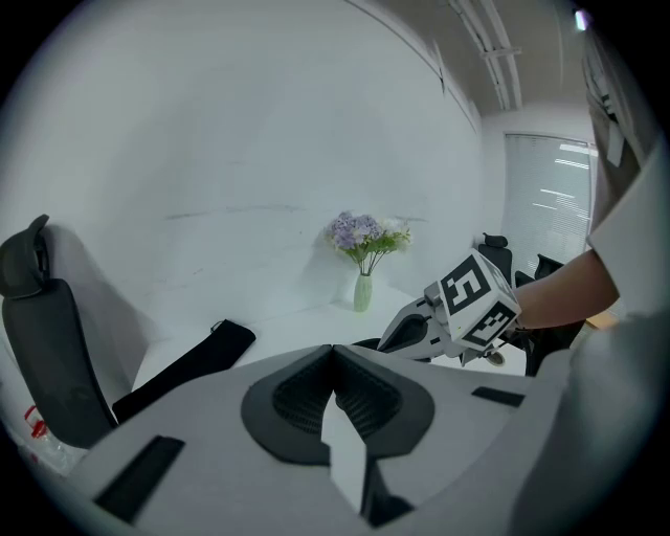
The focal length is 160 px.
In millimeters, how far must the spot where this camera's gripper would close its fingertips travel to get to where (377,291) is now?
579

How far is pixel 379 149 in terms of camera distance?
47.2 cm

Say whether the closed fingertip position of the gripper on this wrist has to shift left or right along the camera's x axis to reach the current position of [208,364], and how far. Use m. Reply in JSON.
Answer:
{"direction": "left", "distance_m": 0.280}

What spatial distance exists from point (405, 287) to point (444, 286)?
0.697 metres

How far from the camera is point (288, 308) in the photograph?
473 millimetres

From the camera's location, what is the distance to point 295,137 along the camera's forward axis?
33.3 centimetres

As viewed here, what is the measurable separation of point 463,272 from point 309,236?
1.238ft

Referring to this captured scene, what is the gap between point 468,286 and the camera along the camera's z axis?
131 mm

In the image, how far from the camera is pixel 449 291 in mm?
150

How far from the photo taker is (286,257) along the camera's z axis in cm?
42.3

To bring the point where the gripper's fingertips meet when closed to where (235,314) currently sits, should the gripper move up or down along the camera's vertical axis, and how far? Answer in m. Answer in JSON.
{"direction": "down", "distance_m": 0.077}

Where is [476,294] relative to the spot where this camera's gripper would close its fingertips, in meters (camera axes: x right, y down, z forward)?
(0.128, -0.027, 0.009)

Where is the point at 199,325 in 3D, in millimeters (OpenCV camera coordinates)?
(-356, 153, 331)

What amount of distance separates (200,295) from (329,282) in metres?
0.378

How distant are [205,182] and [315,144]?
292 mm

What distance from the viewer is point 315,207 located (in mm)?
427

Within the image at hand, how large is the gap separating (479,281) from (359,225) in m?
0.254

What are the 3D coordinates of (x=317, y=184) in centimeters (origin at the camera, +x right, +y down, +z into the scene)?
(-4.4, -23.0, 40.7)

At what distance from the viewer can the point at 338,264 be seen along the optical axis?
1.733 ft

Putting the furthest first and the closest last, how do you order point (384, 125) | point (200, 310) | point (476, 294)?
1. point (384, 125)
2. point (200, 310)
3. point (476, 294)

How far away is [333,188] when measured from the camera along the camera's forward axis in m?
0.436

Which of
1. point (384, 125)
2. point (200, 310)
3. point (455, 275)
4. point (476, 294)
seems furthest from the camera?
point (384, 125)

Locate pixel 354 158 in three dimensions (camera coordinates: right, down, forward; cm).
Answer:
(6.5, -34.2, 43.7)

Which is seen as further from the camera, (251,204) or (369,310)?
(369,310)

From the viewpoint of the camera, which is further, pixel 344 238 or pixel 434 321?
pixel 344 238

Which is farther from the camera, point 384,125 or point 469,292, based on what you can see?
point 384,125

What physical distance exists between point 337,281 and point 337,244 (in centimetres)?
17.1
